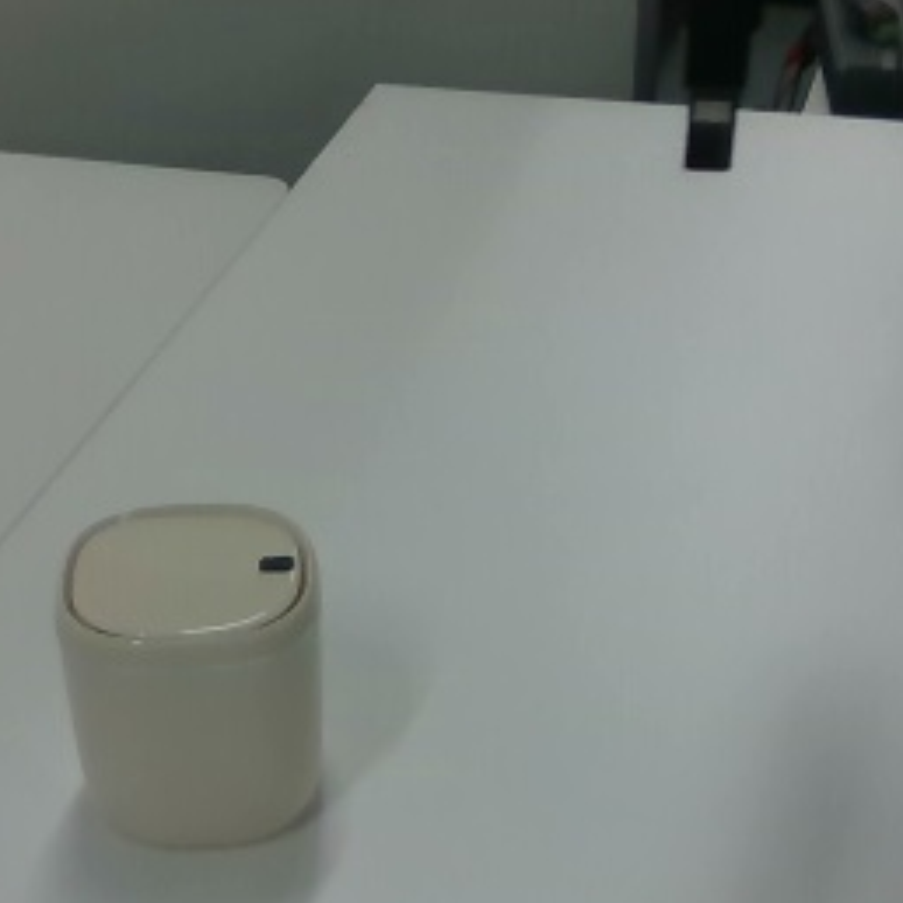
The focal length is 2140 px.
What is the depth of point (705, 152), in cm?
96.7
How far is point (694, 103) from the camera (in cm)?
96.2
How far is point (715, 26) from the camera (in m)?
0.919
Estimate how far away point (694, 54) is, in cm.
92.6
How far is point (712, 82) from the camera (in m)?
0.931
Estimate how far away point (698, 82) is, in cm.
93.2
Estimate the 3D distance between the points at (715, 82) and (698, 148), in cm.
4.2
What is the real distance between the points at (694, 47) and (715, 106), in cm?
3.8
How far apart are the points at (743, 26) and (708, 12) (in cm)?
1.6
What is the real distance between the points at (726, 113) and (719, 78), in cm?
2.8
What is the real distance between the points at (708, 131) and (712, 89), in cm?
2.9
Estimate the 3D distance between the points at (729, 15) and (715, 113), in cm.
5.3
